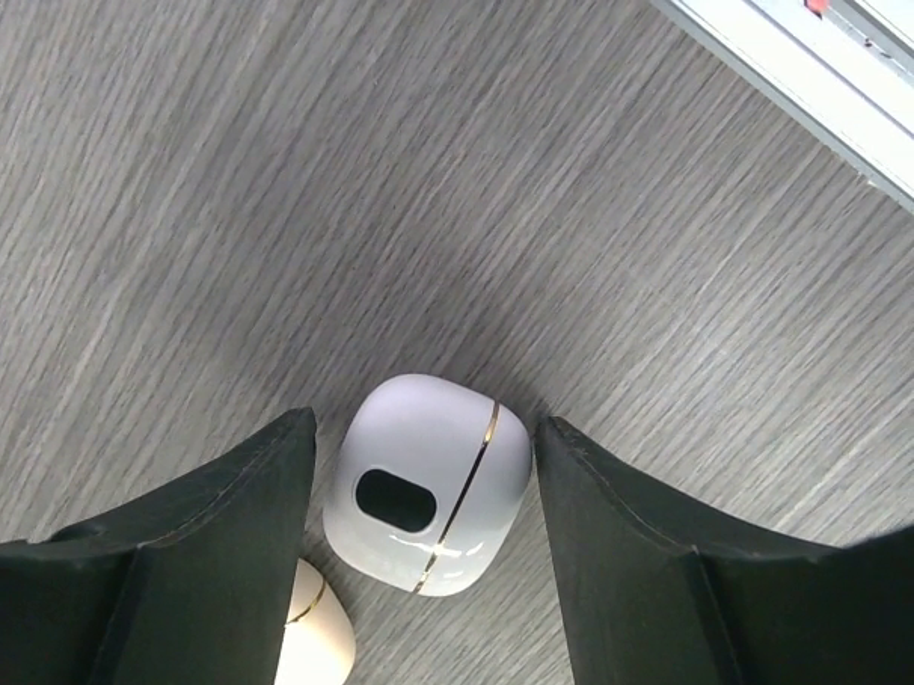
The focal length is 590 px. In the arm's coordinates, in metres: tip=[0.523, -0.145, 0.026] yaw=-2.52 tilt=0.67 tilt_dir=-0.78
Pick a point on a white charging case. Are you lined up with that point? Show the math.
White charging case: pixel (423, 504)
Going straight down, the gripper lands at: (422, 432)
Offset right in the image ≈ 0.002 m
Offset up in the image ≈ -0.010 m
Image right, in the arm's axes = (cos(yaw), sin(yaw)) = (cos(-2.52), sin(-2.52)) = (-0.813, -0.582)
Image up, in the arm's axes = (-sin(yaw), cos(yaw)) = (0.582, -0.813)
Move = offset right * image right + offset up * image up = 0.002 * (-0.813, -0.582) + (-0.010) * (0.582, -0.813) = (-0.007, 0.007) m
Goal = tip + move = (0.523, -0.145) + (-0.007, 0.007) = (0.516, -0.138) m
Distance to move = sqrt((-0.007)^2 + 0.007^2) = 0.010 m
Lined up (within 0.02 m)? 0.010 < 0.02, so yes
